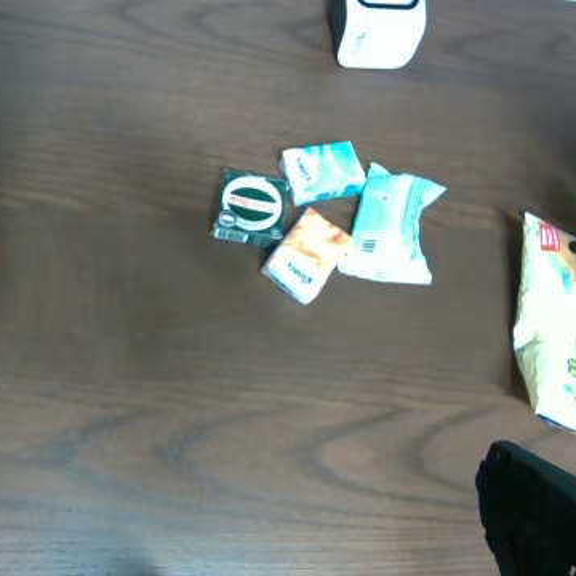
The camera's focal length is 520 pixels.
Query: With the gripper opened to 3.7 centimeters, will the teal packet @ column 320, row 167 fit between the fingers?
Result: no
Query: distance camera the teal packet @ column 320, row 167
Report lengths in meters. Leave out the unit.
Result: 0.496
